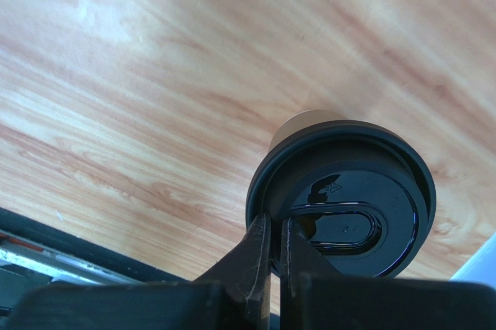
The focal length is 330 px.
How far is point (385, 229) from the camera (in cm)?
14.0
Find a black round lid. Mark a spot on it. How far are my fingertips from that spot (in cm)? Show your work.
Where the fingertips would meet: at (273, 222), depth ~ 14.9 cm
Black round lid: at (342, 178), depth ~ 13.1 cm
Forward = object depth - fingertip depth = 13.1 - 14.9 = -1.8 cm
Right of the fingertips ~ 2.7 cm
Down from the fingertips ~ -1.9 cm
Total distance = sqrt(forward**2 + right**2 + down**2) = sqrt((-1.8)**2 + 2.7**2 + (-1.9)**2) = 3.8 cm
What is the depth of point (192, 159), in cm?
26.0
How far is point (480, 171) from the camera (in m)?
0.291
